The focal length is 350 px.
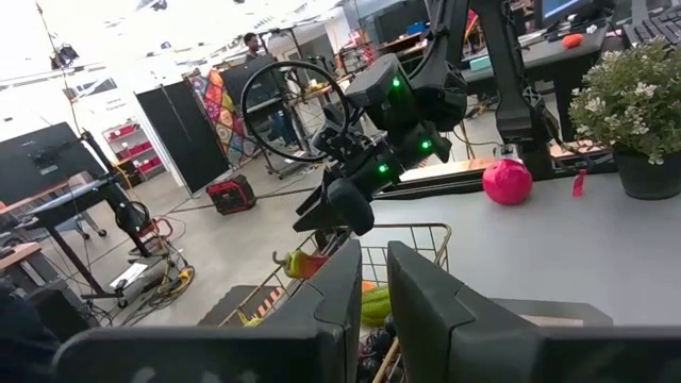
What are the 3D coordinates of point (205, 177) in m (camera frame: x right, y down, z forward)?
(-2.010, -0.257, 5.023)

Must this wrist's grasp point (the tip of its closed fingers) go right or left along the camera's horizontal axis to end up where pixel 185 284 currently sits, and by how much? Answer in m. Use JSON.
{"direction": "left", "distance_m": 1.279}

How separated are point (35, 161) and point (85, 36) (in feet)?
8.404

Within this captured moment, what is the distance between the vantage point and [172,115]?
4642 millimetres

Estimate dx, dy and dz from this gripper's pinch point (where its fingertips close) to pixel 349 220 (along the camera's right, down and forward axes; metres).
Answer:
(-0.004, 0.009, 0.262)

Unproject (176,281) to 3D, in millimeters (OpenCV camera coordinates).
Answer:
(-1377, 713, 2820)

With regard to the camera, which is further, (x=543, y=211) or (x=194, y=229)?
(x=194, y=229)

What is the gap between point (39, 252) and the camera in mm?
2281

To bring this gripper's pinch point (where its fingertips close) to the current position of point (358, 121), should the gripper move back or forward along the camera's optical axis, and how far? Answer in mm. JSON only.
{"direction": "forward", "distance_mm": 333}

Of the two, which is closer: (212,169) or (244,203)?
(244,203)

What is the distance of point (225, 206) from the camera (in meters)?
3.945

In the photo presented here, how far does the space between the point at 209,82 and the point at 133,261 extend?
271.9cm

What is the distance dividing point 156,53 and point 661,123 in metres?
5.521

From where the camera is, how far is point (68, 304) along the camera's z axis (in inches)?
82.06

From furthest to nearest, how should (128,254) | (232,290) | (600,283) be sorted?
(128,254), (232,290), (600,283)

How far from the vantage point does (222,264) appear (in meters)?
2.846

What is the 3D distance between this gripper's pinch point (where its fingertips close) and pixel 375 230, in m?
0.614

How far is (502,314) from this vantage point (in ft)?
0.205

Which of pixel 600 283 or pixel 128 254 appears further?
pixel 128 254

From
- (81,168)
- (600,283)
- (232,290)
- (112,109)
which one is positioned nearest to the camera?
(600,283)

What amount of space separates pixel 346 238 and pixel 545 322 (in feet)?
1.358

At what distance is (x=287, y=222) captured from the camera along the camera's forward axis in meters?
3.115

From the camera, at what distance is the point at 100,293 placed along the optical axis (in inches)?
111.90

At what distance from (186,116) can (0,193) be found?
2626mm

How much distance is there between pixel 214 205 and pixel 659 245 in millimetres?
4474

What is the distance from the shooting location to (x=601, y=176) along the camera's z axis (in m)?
0.588

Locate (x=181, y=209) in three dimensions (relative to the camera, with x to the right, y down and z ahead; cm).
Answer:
(-226.8, 20.1, 480.6)
